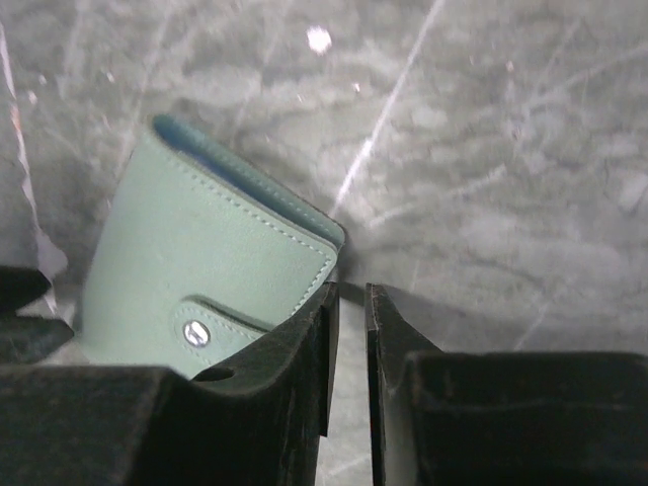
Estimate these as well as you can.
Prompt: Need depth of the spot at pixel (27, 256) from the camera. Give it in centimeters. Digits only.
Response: 20.0

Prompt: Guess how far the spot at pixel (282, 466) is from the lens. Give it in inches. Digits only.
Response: 2.6

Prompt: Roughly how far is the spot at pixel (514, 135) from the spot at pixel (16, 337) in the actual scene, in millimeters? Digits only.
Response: 178

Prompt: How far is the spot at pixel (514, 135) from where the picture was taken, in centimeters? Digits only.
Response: 12.0

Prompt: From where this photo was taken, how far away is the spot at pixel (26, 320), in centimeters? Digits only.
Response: 16.5

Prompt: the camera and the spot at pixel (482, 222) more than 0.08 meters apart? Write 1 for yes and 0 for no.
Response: 1

